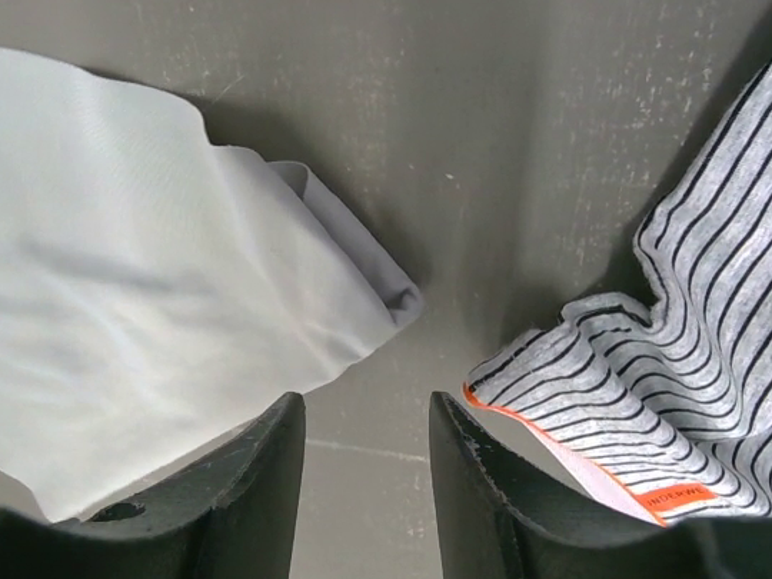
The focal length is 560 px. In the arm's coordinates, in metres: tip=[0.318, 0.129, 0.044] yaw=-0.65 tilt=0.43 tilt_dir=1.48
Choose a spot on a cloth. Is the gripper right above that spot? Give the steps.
Cloth: at (689, 405)
Going straight down, the gripper lands at: (391, 344)
Gap right in the picture: about 0.084 m
Gap up in the picture: about 0.002 m
Picture right, in the arm's axes = (cos(yaw), sin(yaw)) = (cos(-0.65), sin(-0.65)) = (0.796, -0.605)
Picture up, in the arm's axes = (-sin(yaw), cos(yaw)) = (0.605, 0.796)
Move = gap right * picture right + gap up * picture up = 0.084 * (0.796, -0.605) + 0.002 * (0.605, 0.796) = (0.068, -0.049) m
New position = tip + move = (0.318, 0.129) + (0.068, -0.049) = (0.386, 0.080) m
Length of the move = sqrt(0.068^2 + (-0.049)^2) = 0.084 m
Lined up (within 0.02 m)? 0.084 >= 0.02, so no
